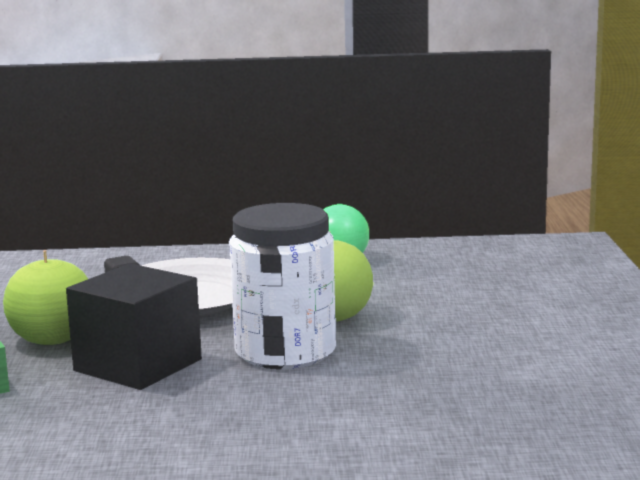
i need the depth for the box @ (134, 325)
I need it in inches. 35.0
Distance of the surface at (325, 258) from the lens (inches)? 36.4
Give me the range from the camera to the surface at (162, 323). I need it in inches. 36.0
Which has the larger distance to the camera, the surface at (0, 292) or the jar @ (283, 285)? surface at (0, 292)
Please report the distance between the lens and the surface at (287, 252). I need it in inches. 35.6
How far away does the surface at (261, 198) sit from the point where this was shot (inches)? 63.2
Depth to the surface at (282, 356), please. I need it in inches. 36.5
